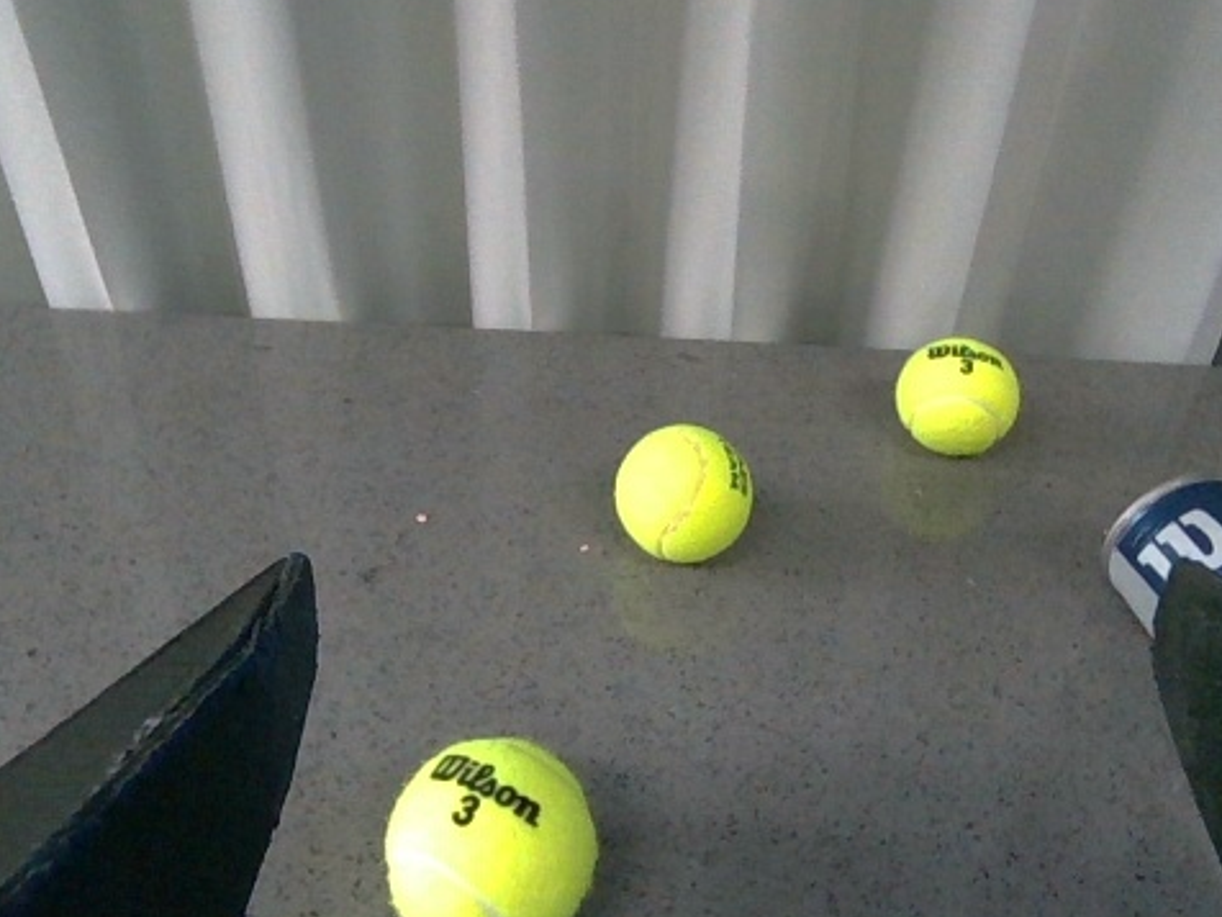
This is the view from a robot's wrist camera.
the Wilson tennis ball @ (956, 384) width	0.068 meters.
